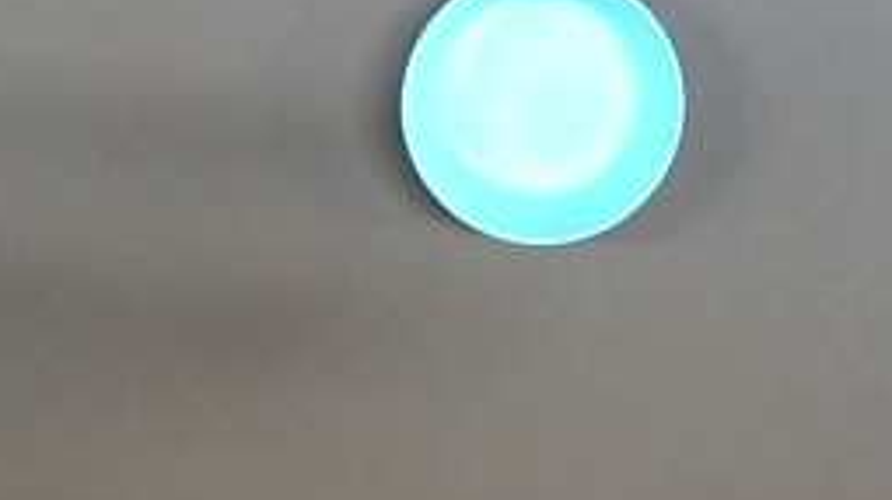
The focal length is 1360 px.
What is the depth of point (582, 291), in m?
0.633
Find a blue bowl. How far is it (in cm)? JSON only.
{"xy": [540, 78], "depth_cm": 60.4}
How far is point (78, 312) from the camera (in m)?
0.640
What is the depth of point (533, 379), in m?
0.641
